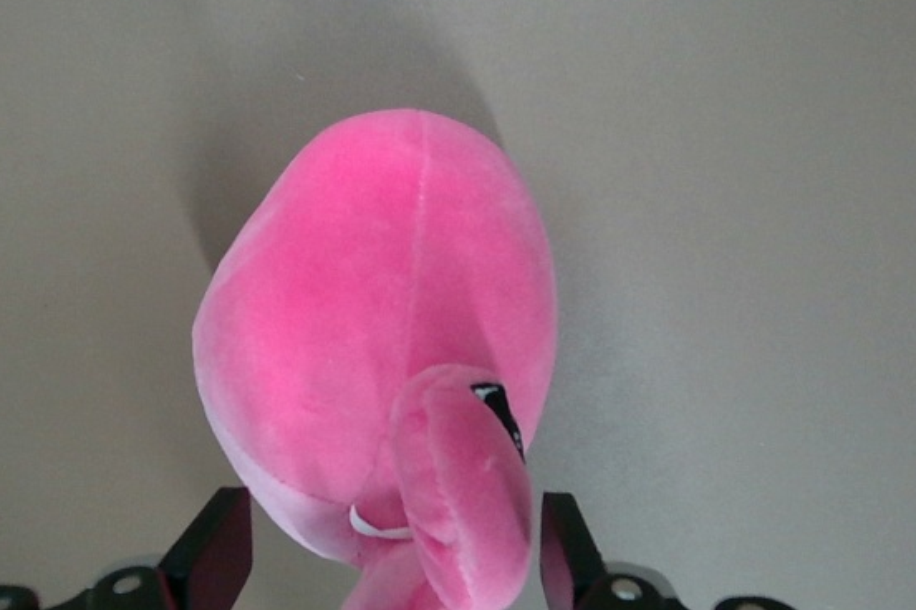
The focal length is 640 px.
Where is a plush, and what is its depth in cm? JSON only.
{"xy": [373, 334], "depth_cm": 18.3}
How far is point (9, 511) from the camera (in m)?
0.39
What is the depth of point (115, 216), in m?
0.31
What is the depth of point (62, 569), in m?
0.40
